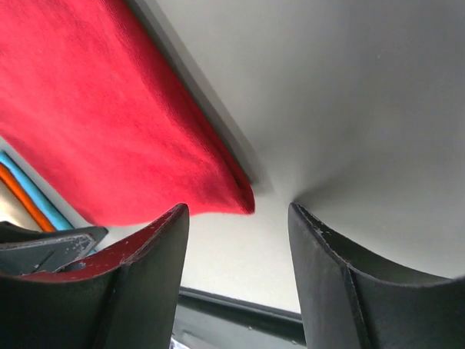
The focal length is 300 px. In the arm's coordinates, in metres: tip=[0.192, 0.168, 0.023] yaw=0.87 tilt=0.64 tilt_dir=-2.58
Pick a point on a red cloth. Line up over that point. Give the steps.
Red cloth: at (97, 112)
Where the gripper would land: (249, 196)
Gap right in the picture ≈ -0.101 m
Gap up in the picture ≈ 0.021 m
Picture right, in the arm's axes = (cos(yaw), sin(yaw)) = (cos(0.87), sin(0.87)) = (0.645, 0.764)
Picture up, in the arm's axes = (-sin(yaw), cos(yaw)) = (-0.764, 0.645)
Move = gap right × picture right + gap up × picture up = -0.101 × (0.645, 0.764) + 0.021 × (-0.764, 0.645) = (-0.081, -0.064) m
Goal = tip + move = (0.192, 0.168) + (-0.081, -0.064) = (0.111, 0.104) m
Distance to move = √((-0.081)² + (-0.064)²) = 0.103 m
Lined up before the move (within 0.02 m)? 0.103 ≥ 0.02, so no
